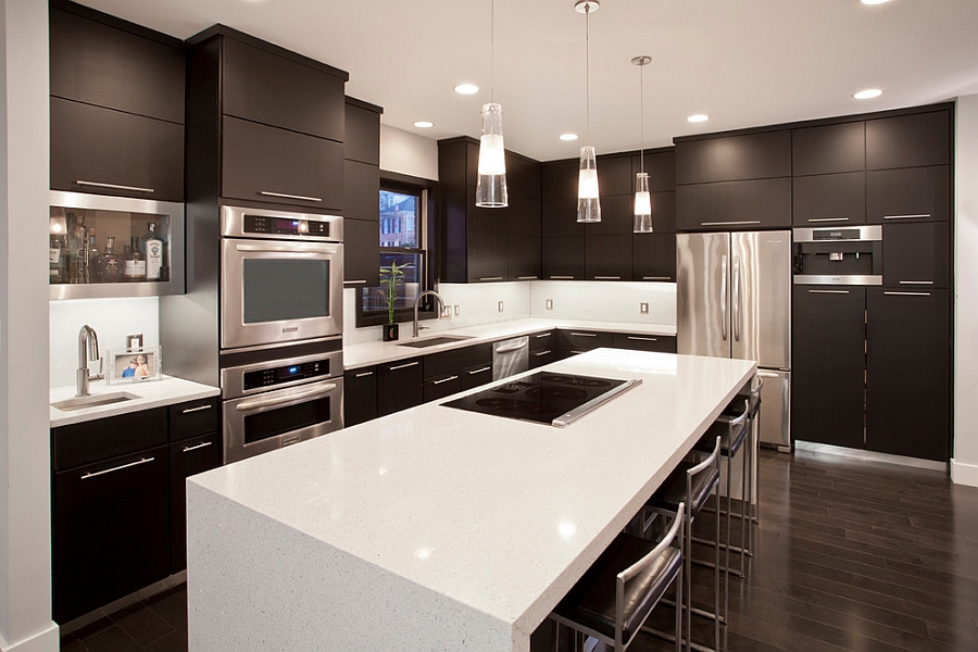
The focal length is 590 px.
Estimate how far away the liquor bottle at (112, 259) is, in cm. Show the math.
Endpoints: (108, 236), (112, 282)
Real size: about 21.3 cm
Size in the image = sqrt((112 - 108)^2 + (282 - 236)^2) = 46 px
Depth = focal length * real size / size in the image = 590 * 21.3 / 46 = 273.2 cm
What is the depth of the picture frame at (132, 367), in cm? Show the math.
Endpoints: (103, 368), (161, 363)
Real size: about 28.7 cm
Size in the image = sqrt((161 - 103)^2 + (368 - 363)^2) = 58 px
Depth = focal length * real size / size in the image = 590 * 28.7 / 58 = 291.9 cm
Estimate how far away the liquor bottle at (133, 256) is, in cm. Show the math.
Endpoints: (134, 236), (134, 281)
Real size: about 21.4 cm
Size in the image = 281 - 236 = 45 px
Depth = focal length * real size / size in the image = 590 * 21.4 / 45 = 280.6 cm
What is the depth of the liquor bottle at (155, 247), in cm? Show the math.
Endpoints: (153, 221), (153, 280)
Real size: about 28.3 cm
Size in the image = 280 - 221 = 59 px
Depth = focal length * real size / size in the image = 590 * 28.3 / 59 = 283.0 cm
